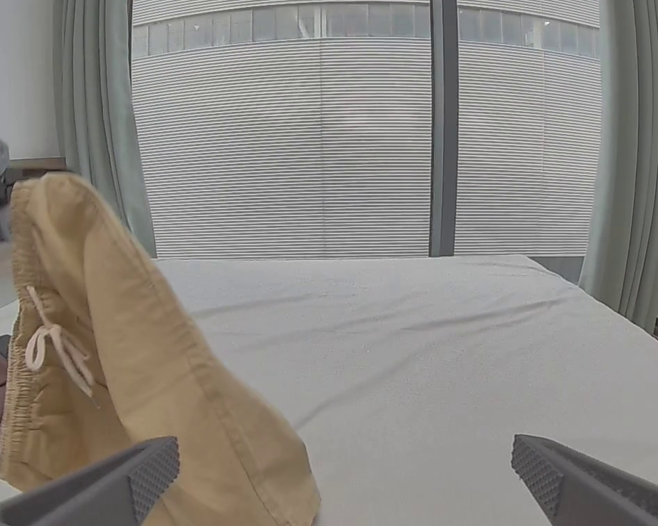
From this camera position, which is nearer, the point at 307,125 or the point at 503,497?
the point at 503,497

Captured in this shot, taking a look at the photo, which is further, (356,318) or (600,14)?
(600,14)

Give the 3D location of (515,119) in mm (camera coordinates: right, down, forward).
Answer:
(775, -598, 1330)

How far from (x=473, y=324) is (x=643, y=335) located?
44.0 cm

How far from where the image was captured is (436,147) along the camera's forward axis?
142.9 centimetres

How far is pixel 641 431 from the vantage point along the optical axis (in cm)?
40.8

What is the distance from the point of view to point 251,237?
1607mm

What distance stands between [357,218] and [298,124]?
479mm

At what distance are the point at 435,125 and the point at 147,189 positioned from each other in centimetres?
131.1

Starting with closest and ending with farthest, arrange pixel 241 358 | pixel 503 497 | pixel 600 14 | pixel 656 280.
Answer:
pixel 503 497
pixel 241 358
pixel 600 14
pixel 656 280

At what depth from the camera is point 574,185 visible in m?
1.370

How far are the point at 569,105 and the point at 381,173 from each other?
0.891 meters

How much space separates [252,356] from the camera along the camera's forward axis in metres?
0.725

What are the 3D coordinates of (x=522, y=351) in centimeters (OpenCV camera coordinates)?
(40.8, 18.8, 69.3)

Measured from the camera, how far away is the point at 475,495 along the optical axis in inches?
14.59

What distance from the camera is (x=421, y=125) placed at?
1.468m

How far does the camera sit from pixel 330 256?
1.628 meters

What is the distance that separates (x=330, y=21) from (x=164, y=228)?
1.179 m

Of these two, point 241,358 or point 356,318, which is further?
point 356,318

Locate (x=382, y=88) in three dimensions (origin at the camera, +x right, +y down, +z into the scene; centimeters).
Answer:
(22.5, -74.2, 143.1)

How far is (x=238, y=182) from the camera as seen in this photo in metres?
1.545

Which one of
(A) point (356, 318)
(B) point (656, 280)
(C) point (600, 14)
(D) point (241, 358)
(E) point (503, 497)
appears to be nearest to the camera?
(E) point (503, 497)

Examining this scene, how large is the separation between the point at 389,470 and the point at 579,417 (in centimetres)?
32.3
